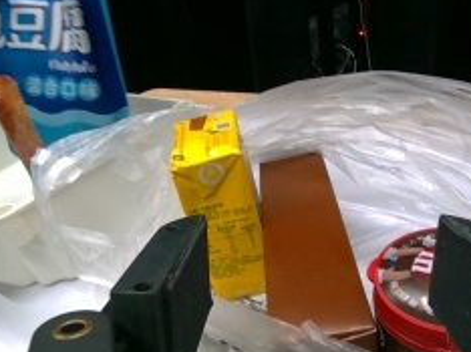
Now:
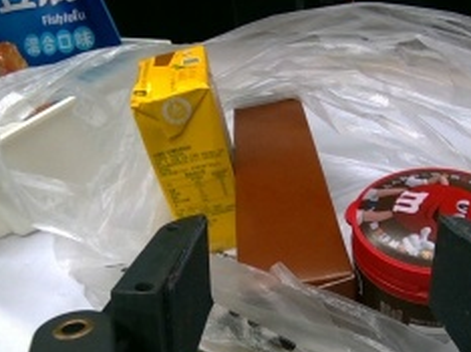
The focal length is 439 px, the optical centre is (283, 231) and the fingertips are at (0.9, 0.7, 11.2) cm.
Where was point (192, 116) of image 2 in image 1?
[224, 177]
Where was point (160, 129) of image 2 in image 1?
[195, 189]
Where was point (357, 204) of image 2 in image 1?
[378, 262]
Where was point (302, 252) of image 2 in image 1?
[327, 305]
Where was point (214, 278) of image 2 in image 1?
[247, 331]
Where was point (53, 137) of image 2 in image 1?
[96, 193]
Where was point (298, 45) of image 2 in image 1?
[320, 106]
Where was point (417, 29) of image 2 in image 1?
[430, 94]
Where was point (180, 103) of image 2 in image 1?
[214, 167]
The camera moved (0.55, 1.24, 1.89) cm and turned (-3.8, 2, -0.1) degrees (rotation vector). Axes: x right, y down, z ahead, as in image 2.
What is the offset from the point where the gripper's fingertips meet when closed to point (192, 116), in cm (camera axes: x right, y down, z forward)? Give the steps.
Match in image 1: (224, 177)
Lens distortion: small
With the camera's turn undone = (224, 177) rotated by (3.8, -2, 0.1) degrees = (208, 147)
Parallax in y = 147 - 116 = 31 px
Pixels from centre = 147 - 231 = -84 px
Depth = (focal length * move down - pixels from centre * move ahead) / parallax = (439 * 1.24 - (-84) * 1.89) / 31 = (544.36 - (-158.76)) / 31 = 703.12 / 31 = 22.7 cm
Right of the camera = (x - centre x) * depth / focal length = (192 - 283) * 22.7 / 439 = -4.7 cm
Down from the camera = (y - centre y) * depth / focal length = (116 - 231) * 22.7 / 439 = -5.9 cm
From the fingertips = (right, down, depth) - fingertips = (-4.7, -5.9, 22.7) - (0.9, 0.7, 11.2) = (-5.6, -6.6, 11.5) cm
Between the fingers? no
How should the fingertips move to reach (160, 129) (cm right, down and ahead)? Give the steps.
Match in image 1: (195, 189)
Lens distortion: small
With the camera's turn undone = (195, 189) rotated by (3.8, -2, 0.1) degrees = (178, 159)
Parallax in y = 159 - 129 = 30 px
Pixels from centre = 159 - 231 = -72 px
Depth = (focal length * move down - pixels from centre * move ahead) / parallax = (439 * 1.24 - (-72) * 1.89) / 30 = (544.36 - (-136.08)) / 30 = 680.44 / 30 = 22.7 cm
Right of the camera = (x - centre x) * depth / focal length = (160 - 283) * 22.7 / 439 = -6.4 cm
Down from the camera = (y - centre y) * depth / focal length = (129 - 231) * 22.7 / 439 = -5.3 cm
From the fingertips = (right, down, depth) - fingertips = (-6.4, -5.3, 22.7) - (0.9, 0.7, 11.2) = (-7.3, -6.0, 11.5) cm
Between the fingers? no
